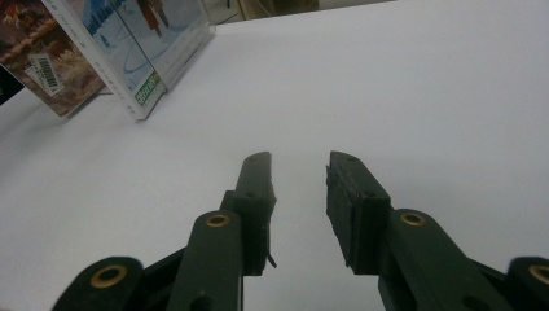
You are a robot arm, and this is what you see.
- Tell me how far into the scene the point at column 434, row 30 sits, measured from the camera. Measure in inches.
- Its depth is about 10.8in.
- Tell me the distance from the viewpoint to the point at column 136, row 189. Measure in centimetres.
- The point at column 136, row 189 sits about 23.7cm away.
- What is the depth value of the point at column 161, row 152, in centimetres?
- The camera is 26.1cm from the point at column 161, row 152.
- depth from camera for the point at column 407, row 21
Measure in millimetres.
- Somewhere near 298mm.
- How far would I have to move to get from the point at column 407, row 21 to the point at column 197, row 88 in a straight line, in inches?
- Looks like 9.4in.
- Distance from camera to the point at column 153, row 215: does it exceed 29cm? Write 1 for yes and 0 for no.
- 0
